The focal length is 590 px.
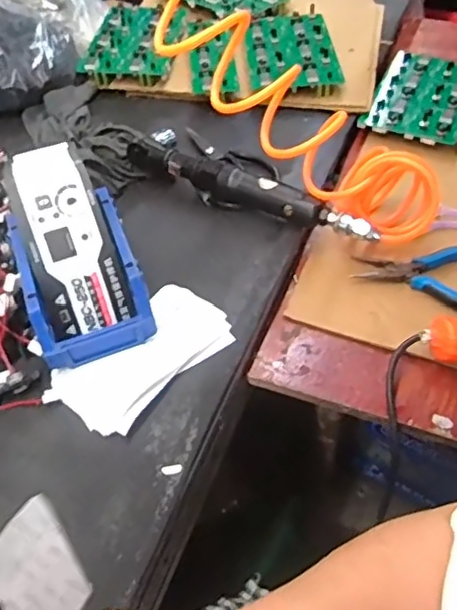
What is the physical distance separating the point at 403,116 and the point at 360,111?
0.191ft

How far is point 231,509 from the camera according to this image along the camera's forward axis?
3.626ft

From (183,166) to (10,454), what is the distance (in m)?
0.355

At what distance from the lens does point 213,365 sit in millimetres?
542

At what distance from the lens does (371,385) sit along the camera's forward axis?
22.05 inches

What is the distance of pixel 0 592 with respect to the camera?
304 mm

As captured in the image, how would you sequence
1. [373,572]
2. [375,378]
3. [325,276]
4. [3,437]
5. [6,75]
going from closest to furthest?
[373,572]
[3,437]
[375,378]
[325,276]
[6,75]

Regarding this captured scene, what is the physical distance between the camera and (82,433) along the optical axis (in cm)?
50.2

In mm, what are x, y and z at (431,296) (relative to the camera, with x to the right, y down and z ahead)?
(211, -8, 605)

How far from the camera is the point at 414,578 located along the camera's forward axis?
0.340 metres

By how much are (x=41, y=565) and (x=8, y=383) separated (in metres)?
0.204

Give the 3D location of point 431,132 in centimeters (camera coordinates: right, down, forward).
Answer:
(26.9, -22.8, 76.1)

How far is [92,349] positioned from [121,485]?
0.399 feet

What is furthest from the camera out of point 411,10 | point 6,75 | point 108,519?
point 411,10

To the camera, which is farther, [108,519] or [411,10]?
[411,10]

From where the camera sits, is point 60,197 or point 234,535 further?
point 234,535

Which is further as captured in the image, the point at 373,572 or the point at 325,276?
the point at 325,276

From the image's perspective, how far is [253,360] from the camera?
0.574m

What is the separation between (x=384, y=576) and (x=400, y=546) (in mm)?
29

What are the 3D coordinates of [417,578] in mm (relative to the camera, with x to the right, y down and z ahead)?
(108, 155, 340)

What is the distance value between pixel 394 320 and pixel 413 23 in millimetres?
708

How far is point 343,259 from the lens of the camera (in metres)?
0.644

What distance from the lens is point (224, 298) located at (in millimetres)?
592
